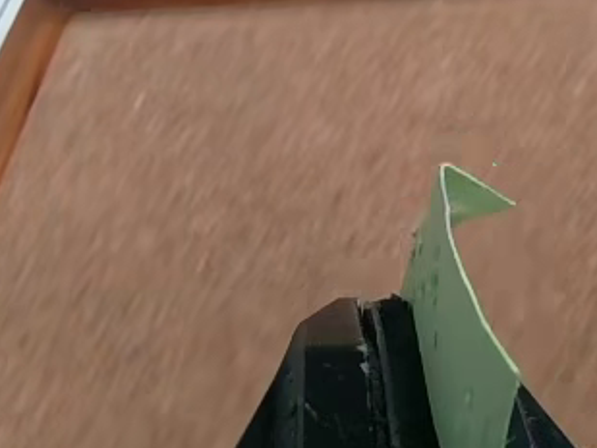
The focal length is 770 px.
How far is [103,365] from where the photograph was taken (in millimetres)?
170

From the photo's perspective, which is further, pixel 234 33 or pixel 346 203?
pixel 234 33

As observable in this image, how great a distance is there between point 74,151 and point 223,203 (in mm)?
51

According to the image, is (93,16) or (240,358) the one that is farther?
(93,16)

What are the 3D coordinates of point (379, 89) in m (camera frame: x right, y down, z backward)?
(0.022, -0.036, -0.208)

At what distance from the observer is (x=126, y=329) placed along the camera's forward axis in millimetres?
175

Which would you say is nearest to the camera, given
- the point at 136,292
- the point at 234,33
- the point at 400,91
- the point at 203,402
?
the point at 203,402

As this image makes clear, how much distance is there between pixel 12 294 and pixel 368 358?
13.5 centimetres

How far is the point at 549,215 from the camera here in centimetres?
17.4

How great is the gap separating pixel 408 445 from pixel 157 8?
211 mm

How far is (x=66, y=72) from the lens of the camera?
0.781 ft

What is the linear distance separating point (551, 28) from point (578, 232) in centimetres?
7.0

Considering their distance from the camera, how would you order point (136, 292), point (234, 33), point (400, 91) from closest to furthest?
point (136, 292) < point (400, 91) < point (234, 33)

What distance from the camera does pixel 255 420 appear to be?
0.239 feet

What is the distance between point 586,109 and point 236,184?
0.090m

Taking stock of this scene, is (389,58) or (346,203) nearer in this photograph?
(346,203)

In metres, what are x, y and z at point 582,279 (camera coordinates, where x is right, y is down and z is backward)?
(0.061, 0.012, -0.162)

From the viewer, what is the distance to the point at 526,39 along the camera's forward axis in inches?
8.29

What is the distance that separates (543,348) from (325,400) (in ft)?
0.319

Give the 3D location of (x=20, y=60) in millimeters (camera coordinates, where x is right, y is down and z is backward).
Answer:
(-87, -51, -242)

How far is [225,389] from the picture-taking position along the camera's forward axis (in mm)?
161

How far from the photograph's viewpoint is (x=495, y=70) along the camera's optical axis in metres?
0.205

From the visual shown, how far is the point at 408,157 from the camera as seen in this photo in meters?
0.192
